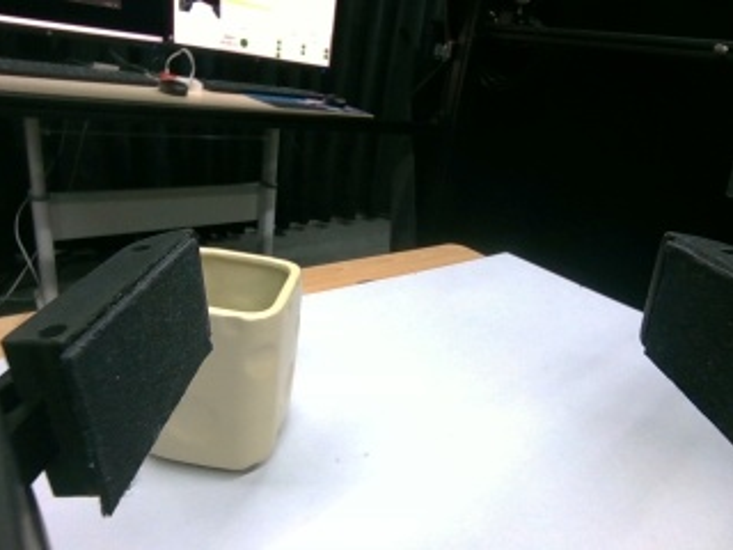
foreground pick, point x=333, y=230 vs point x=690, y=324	Point x=690, y=324
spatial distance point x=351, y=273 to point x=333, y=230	2.17 m
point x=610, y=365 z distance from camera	0.47 m
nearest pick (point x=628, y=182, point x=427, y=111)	Point x=628, y=182
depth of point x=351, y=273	0.64 m
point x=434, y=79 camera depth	1.62 m
